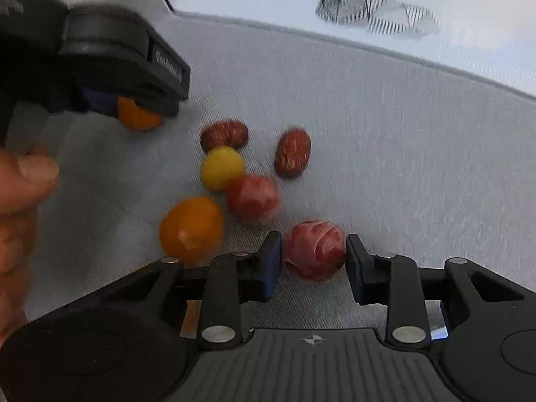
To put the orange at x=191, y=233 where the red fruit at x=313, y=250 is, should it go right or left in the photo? right
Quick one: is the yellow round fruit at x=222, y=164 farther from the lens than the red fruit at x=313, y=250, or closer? farther
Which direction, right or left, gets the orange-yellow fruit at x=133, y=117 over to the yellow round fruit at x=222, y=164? right
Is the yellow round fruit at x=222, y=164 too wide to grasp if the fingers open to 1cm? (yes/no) Yes.
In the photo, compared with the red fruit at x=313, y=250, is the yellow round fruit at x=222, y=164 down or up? up
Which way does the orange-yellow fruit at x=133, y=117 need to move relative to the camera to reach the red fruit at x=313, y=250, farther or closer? closer
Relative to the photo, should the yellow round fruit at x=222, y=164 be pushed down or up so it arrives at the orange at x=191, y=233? down
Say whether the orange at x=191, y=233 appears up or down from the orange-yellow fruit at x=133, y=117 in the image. down
